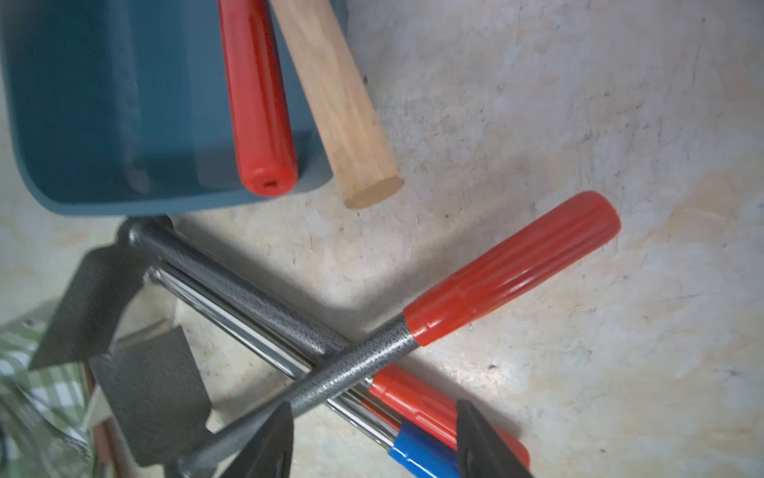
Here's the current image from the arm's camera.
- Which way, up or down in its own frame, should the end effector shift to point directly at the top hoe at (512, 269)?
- up
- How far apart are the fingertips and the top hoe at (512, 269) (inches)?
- 3.4 inches
